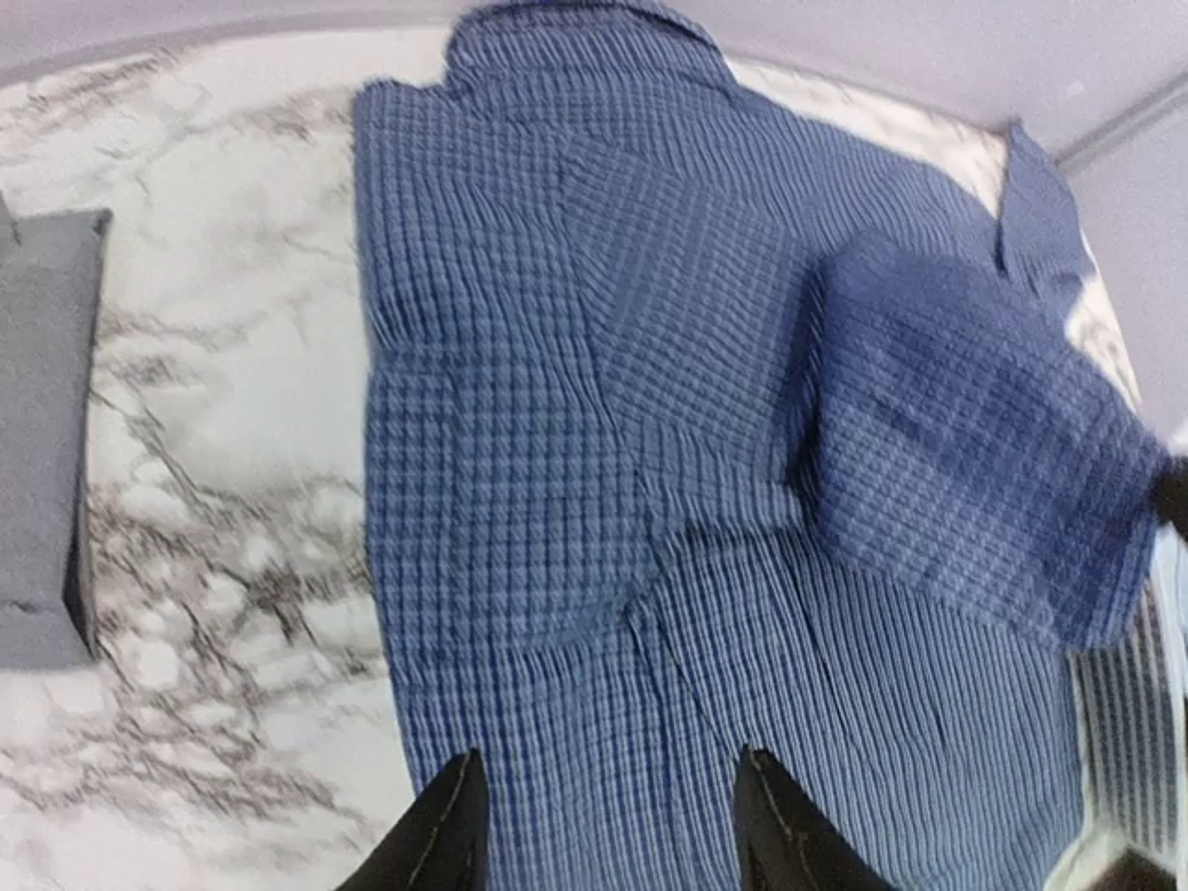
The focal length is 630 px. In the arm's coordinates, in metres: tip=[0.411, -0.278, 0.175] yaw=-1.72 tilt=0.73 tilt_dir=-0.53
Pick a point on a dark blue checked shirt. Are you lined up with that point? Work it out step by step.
Dark blue checked shirt: at (748, 455)
Where the gripper would land if lowered vertically: (488, 680)
Offset right in the image ≈ 0.120 m
Offset up in the image ≈ 0.100 m
Image right, in the arm's axes = (cos(yaw), sin(yaw)) = (cos(-1.72), sin(-1.72)) = (-0.149, -0.989)
Image up, in the arm's axes = (-sin(yaw), cos(yaw)) = (0.989, -0.149)
Move = offset right × image right + offset up × image up = 0.120 × (-0.149, -0.989) + 0.100 × (0.989, -0.149) = (0.081, -0.134) m
New position = tip + move = (0.411, -0.278) + (0.081, -0.134) = (0.492, -0.412) m
Length of the move = √(0.081² + (-0.134)²) = 0.157 m
Lined up (within 0.02 m)? 0.157 ≥ 0.02, so no
